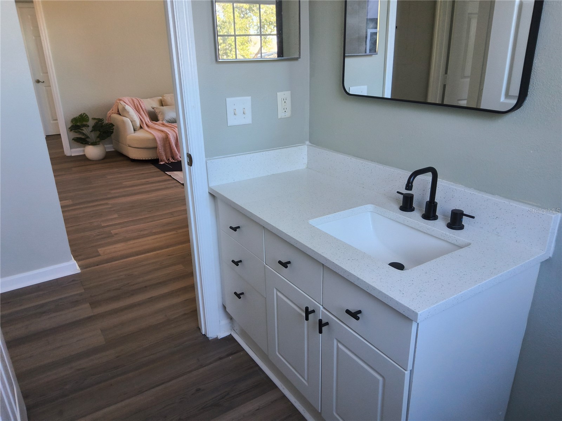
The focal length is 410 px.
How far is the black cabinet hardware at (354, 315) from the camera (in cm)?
107.4
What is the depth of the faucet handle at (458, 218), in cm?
130.2
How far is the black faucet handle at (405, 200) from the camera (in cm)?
148.8
